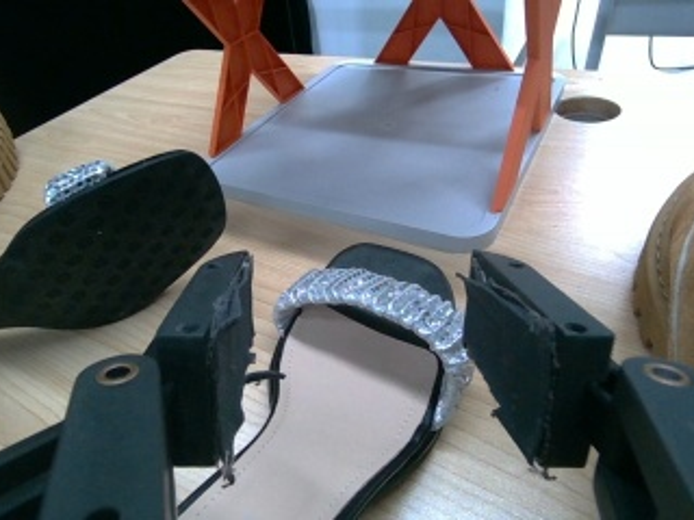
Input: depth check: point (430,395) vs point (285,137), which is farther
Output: Point (285,137)
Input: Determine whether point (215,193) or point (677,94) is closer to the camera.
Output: Point (215,193)
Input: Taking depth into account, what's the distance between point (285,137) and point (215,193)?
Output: 16.9 cm
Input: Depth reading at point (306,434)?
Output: 18.6 cm
